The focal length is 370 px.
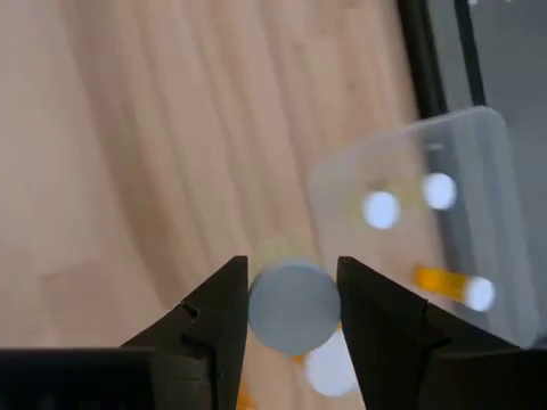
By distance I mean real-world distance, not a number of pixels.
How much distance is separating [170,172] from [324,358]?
0.179 metres

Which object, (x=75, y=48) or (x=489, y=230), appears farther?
(x=489, y=230)

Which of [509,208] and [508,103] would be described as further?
[508,103]

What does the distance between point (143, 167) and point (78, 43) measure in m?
0.097

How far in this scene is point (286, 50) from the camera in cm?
30.8

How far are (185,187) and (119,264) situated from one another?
0.077 metres

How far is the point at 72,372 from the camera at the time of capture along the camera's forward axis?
0.111 ft

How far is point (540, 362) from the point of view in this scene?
1.54 inches

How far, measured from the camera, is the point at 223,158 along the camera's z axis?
0.299 m

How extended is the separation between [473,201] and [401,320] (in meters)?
0.287

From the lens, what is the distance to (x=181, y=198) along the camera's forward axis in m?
0.288

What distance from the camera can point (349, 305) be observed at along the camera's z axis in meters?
0.094

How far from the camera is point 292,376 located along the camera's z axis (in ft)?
1.080

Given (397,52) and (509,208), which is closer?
(509,208)

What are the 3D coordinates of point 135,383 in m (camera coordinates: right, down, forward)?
(-0.013, 0.017, 0.034)

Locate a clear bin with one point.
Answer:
[435, 216]

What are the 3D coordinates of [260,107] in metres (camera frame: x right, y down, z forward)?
(-0.011, -0.081, 0.306)

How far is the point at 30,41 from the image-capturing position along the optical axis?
0.805ft
